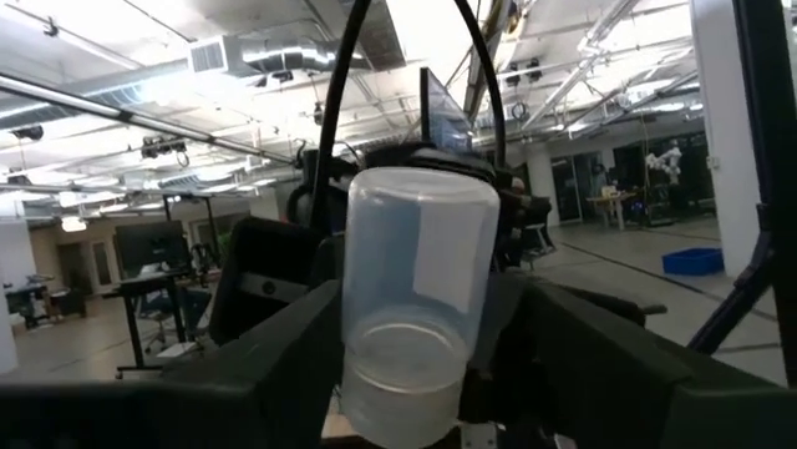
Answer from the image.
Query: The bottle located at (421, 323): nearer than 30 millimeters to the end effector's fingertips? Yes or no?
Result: Yes
